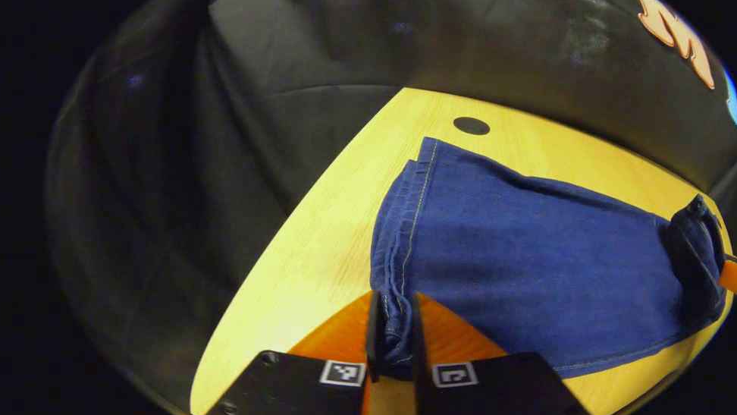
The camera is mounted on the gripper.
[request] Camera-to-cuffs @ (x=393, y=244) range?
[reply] 147 millimetres
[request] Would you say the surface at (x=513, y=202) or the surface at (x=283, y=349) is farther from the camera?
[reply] the surface at (x=513, y=202)
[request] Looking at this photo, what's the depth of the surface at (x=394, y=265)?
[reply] 138 millimetres
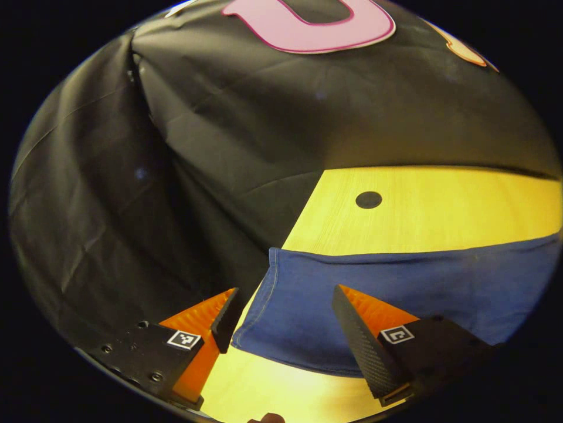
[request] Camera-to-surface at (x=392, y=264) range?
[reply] 160 millimetres
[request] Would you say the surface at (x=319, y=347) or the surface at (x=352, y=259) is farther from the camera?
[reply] the surface at (x=352, y=259)
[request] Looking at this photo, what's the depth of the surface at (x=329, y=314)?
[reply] 149 millimetres
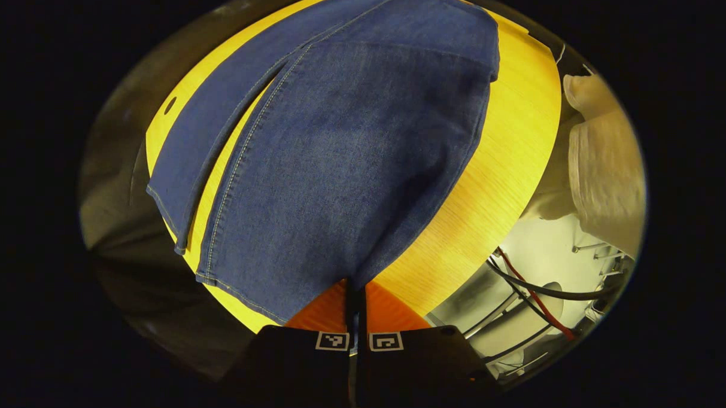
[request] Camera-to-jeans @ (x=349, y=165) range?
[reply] 131 millimetres
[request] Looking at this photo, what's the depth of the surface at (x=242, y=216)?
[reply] 141 millimetres
